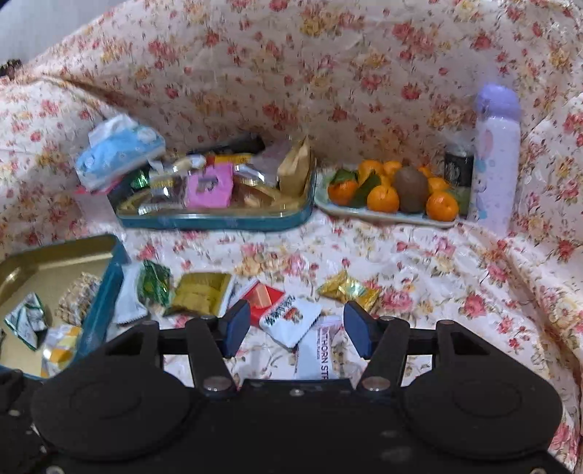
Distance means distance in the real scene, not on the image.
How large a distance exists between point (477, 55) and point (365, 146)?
0.761 feet

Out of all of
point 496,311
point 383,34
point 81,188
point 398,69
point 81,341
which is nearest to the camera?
point 81,341

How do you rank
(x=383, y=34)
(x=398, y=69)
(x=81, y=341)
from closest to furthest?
(x=81, y=341) < (x=383, y=34) < (x=398, y=69)

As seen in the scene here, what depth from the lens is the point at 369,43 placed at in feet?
0.912

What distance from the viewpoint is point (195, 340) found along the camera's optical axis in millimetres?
76

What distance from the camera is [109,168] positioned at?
1.135 feet

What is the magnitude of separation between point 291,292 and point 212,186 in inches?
7.38

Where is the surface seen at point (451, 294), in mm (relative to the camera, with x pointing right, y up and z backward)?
(143, -52, -223)

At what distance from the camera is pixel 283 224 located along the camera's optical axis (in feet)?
1.039

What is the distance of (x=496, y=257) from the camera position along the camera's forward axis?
0.249 m

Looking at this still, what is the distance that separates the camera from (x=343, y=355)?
0.191 m

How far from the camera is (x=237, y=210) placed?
32.2 centimetres

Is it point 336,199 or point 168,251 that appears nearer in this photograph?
point 168,251

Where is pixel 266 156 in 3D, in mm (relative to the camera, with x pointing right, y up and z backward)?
(-48, 122, -387)

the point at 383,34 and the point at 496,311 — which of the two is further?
the point at 383,34

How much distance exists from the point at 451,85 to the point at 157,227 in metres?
0.445

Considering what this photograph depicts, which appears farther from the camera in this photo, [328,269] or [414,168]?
[414,168]

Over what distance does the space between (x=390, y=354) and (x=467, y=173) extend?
342mm

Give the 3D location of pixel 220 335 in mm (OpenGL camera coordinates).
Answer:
(-29, -35, -92)

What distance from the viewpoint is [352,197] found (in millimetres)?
333

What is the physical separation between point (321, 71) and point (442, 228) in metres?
0.262

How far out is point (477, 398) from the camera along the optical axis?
1.70 inches

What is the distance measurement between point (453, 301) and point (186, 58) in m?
0.477
